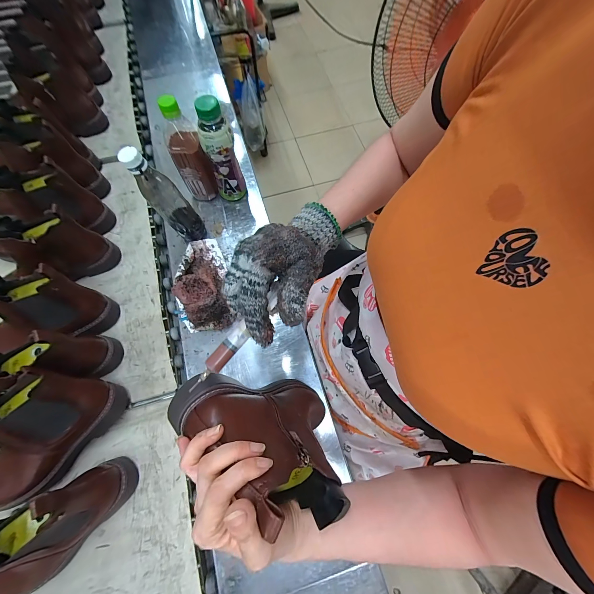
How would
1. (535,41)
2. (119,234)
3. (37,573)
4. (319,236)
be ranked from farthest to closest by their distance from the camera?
(119,234) → (37,573) → (319,236) → (535,41)

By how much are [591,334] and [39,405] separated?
23.09 inches

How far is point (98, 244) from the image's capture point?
530mm

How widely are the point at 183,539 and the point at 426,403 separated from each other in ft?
1.512

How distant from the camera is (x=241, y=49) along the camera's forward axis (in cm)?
111.2

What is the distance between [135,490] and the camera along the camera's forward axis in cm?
43.6

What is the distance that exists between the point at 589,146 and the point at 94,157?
0.893 metres

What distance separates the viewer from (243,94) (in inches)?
49.57

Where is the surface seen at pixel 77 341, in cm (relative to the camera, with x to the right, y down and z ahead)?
(-35.8, 7.2, 42.3)

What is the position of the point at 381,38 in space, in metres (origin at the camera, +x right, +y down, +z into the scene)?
(0.199, -0.610, 0.613)

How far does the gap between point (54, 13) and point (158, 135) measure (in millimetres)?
374

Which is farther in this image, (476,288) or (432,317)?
(432,317)

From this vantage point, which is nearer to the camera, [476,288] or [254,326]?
[476,288]

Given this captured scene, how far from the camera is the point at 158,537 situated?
0.412m

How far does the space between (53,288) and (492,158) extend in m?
0.585

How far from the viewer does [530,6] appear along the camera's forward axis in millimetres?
151

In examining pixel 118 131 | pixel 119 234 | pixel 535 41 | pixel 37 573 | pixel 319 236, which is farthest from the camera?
pixel 118 131

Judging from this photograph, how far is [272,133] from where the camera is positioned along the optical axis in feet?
5.103

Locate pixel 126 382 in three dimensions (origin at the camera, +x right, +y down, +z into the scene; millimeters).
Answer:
(-327, 165, 499)

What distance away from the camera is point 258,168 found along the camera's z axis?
1.521m

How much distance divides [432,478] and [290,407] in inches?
6.88

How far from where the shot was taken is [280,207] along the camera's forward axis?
1.470 m

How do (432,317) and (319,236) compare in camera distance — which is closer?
(432,317)
